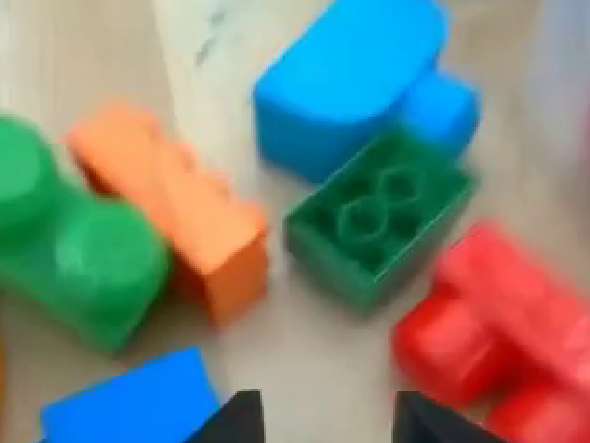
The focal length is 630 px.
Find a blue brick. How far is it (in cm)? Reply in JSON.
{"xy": [139, 440], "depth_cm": 13.6}
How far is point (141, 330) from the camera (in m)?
0.18
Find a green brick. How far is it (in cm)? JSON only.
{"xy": [378, 214], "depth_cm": 17.2}
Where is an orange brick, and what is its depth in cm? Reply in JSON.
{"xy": [170, 205], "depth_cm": 16.4}
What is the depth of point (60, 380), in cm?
17.9
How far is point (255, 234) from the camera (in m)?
0.16
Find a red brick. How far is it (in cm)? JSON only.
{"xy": [536, 353], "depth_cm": 14.2}
